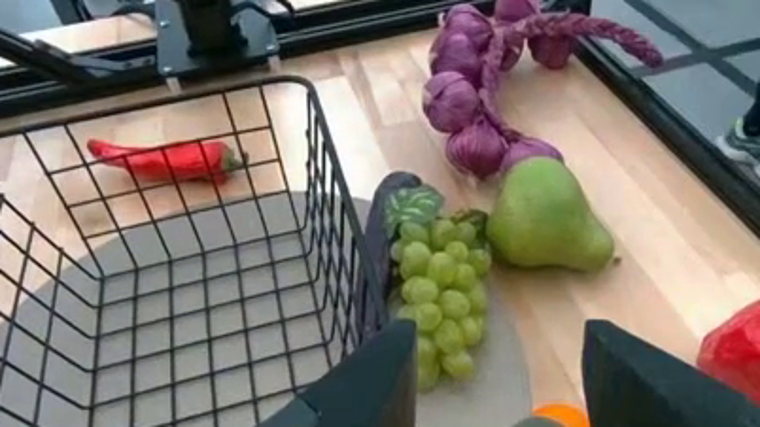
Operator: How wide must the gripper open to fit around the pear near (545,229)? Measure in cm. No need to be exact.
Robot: 7 cm.
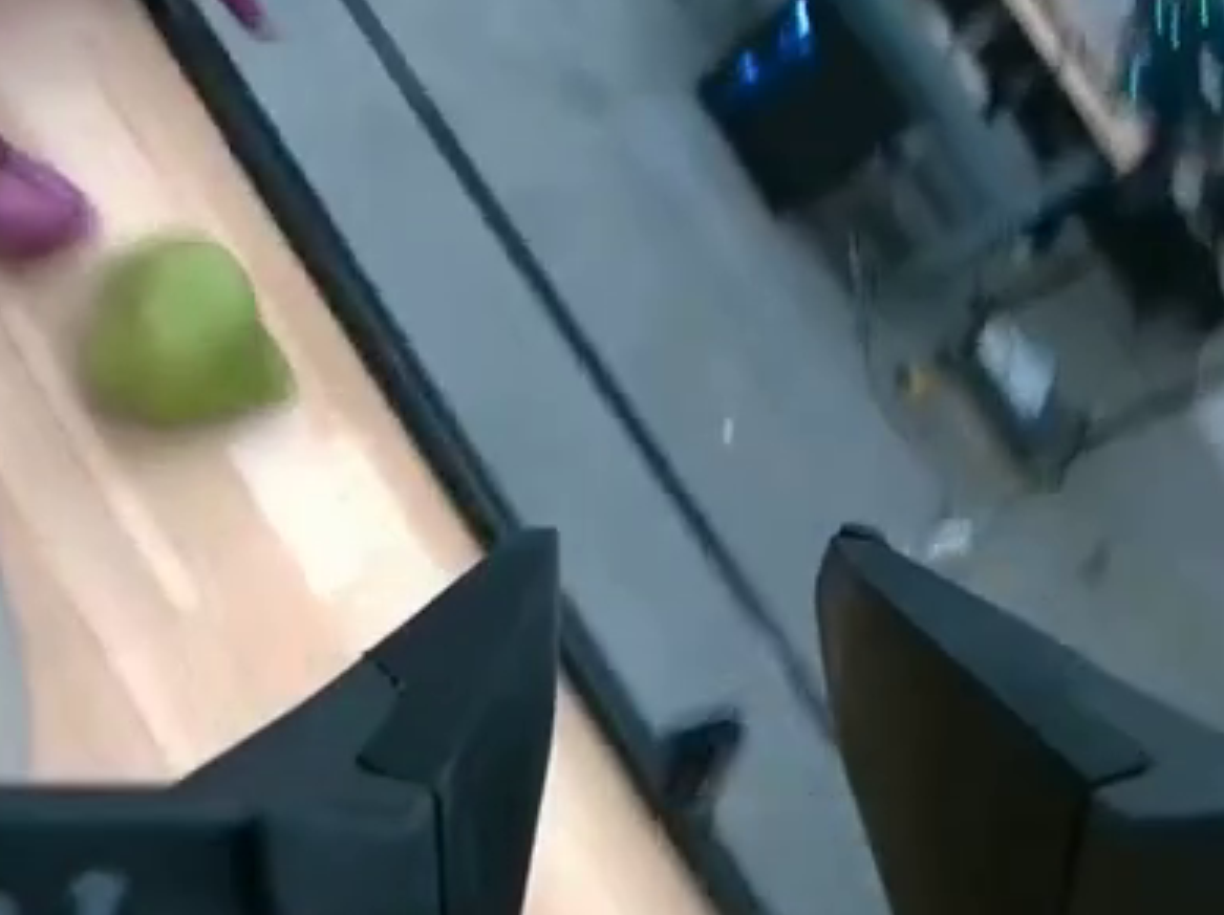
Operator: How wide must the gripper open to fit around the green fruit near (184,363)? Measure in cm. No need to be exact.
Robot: 7 cm.
